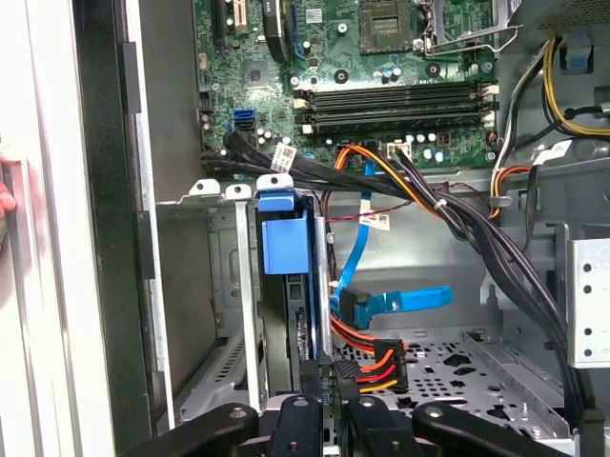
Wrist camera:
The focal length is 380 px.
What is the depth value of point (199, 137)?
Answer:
12.2 in.
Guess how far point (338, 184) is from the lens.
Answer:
10.2 in.
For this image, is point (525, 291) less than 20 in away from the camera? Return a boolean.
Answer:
True
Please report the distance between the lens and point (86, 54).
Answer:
6.4 in.
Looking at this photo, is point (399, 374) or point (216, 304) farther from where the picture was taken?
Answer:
Point (216, 304).
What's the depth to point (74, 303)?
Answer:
14.0 in.
